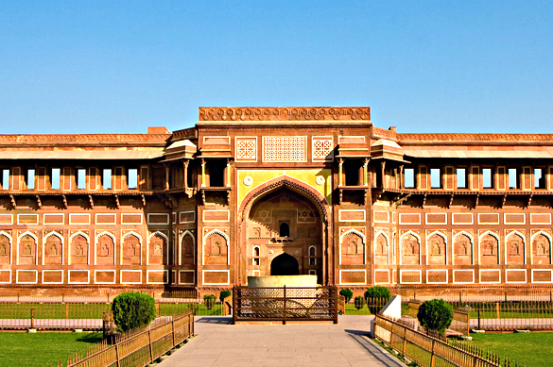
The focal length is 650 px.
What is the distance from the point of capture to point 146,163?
3107cm

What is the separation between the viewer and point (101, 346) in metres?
9.09

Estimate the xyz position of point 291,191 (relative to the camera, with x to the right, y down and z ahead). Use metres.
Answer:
(0.70, 0.40, 29.63)

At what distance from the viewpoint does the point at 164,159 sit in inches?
1184

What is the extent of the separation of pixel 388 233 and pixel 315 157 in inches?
196

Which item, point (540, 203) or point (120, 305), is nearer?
point (120, 305)

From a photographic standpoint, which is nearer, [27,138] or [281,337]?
[281,337]

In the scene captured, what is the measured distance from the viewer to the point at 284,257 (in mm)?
30211

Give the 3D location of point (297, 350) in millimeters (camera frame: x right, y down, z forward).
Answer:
(424, 3412, 13051)

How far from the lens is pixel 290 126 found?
29216mm

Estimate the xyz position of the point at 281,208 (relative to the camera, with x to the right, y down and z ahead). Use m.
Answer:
(0.23, 1.20, 30.15)

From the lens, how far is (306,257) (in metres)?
29.7

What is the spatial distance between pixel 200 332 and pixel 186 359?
5.16 m

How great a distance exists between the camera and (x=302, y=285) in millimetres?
20385

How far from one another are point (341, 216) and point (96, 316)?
12313 millimetres

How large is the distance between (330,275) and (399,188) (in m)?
5.49

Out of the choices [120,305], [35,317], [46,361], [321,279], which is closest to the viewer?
[46,361]

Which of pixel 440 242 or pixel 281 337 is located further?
pixel 440 242

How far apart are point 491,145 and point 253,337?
1996cm

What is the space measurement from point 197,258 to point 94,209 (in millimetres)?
6144

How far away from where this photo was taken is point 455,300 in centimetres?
2652

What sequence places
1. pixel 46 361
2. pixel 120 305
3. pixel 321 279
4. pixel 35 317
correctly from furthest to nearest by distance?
pixel 321 279, pixel 35 317, pixel 120 305, pixel 46 361

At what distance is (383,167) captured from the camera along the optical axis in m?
29.2
